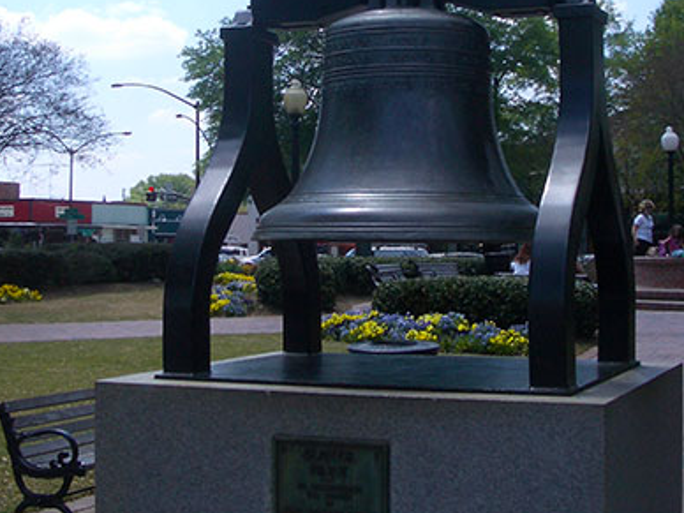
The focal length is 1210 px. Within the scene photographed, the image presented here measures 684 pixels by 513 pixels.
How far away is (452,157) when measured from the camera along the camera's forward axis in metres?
4.38

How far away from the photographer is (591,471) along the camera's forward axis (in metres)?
3.65

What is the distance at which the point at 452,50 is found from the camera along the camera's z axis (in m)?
4.40

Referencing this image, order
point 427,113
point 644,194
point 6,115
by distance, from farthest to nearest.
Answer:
point 644,194 → point 6,115 → point 427,113

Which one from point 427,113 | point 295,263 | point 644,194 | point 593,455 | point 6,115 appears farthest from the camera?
point 644,194

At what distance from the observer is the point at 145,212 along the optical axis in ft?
247

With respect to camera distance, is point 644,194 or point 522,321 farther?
point 644,194

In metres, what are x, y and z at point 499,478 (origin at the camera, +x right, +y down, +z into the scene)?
(0.49, 0.69, 3.77)

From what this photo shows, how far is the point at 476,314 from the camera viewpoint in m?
16.7

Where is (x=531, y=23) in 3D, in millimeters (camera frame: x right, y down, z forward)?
(6727, -8256, 42466)

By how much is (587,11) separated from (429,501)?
5.97 ft

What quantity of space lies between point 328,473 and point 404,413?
0.33 meters

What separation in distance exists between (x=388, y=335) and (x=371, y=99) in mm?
11352

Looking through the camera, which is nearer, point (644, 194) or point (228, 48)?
point (228, 48)

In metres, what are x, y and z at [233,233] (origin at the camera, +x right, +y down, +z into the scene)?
(-6.85, -1.46, 76.69)

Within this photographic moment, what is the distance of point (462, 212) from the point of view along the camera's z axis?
13.5 ft

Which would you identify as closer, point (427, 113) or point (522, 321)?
point (427, 113)

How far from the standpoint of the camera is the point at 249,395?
4072 mm

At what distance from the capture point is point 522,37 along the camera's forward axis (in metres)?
42.7

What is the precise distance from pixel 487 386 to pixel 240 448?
0.85m

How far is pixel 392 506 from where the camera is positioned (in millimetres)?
3906

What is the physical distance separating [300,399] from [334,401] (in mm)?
119

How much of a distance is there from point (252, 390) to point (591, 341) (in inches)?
482
